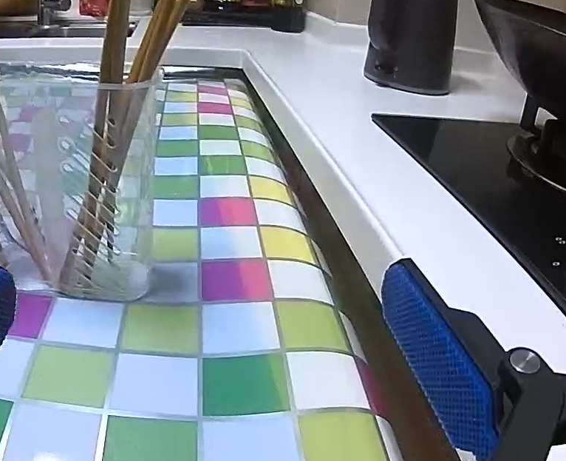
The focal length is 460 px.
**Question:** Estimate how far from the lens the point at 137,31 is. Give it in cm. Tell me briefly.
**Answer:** Close to 95 centimetres.

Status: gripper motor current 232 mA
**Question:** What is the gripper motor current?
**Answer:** 232 mA

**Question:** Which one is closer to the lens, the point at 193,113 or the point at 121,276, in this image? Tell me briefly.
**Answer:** The nearer one is the point at 121,276.

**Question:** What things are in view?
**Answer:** A clear container holding wooden sticks, a colourful checked covering, a white countertop, a black stove with a dark pan, a dark upright object, and blue-padded gripper fingers.

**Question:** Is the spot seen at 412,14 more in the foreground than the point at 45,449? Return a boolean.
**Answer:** false

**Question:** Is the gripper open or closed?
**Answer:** It is open.

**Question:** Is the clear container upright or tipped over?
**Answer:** The clear container is standing upright.

